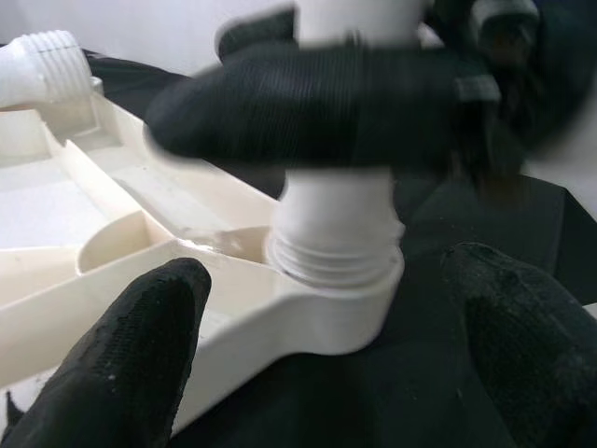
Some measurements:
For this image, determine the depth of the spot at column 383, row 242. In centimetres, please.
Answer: The depth is 16.3 cm.
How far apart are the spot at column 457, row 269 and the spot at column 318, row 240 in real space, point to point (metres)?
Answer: Estimated: 0.071 m.
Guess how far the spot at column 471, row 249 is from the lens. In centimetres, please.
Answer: Somewhere near 9.4 cm.
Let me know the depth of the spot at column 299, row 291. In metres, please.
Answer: I'd say 0.157 m.
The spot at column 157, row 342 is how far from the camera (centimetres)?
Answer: About 7.1 cm.
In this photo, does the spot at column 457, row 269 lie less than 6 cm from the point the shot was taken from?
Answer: no
